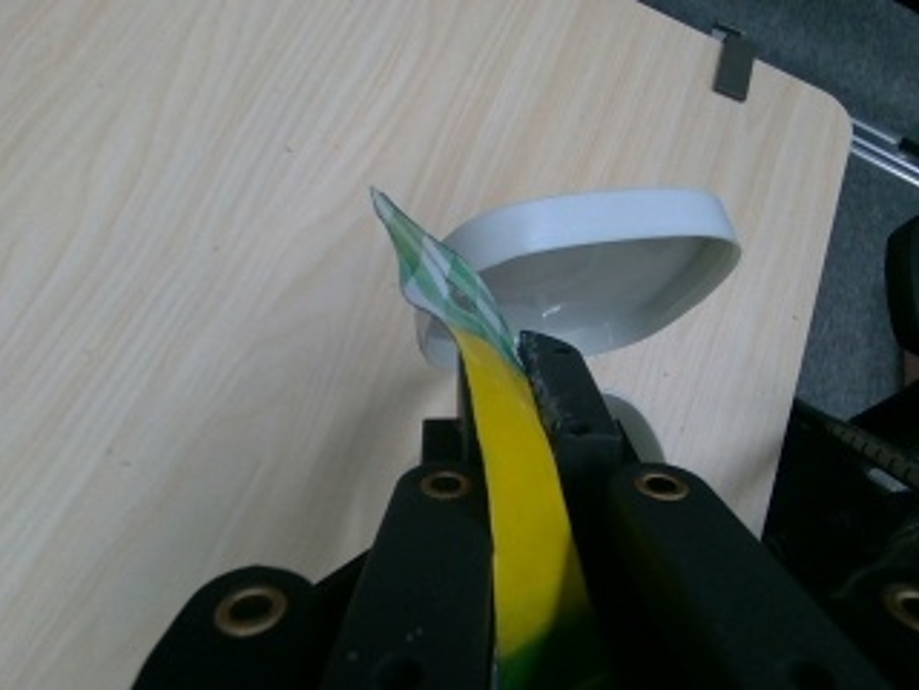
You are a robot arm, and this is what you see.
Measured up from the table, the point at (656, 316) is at 13 cm.
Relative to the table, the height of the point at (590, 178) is 0 cm.
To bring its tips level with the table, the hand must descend 18 cm.
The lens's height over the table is 29 cm.
